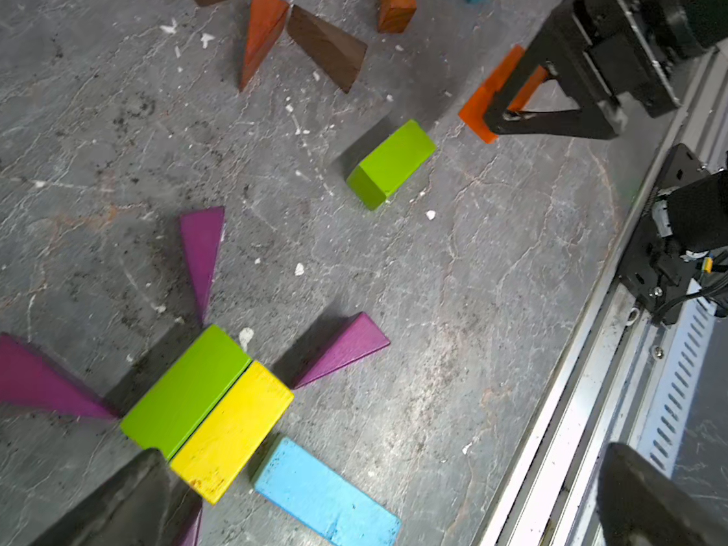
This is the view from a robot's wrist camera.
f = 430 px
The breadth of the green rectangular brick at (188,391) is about 2.9 cm.
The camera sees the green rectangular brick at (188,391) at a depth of 21.7 cm.
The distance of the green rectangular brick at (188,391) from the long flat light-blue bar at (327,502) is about 9.7 cm.
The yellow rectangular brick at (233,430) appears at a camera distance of 22.1 cm.
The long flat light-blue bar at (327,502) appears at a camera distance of 24.1 cm.
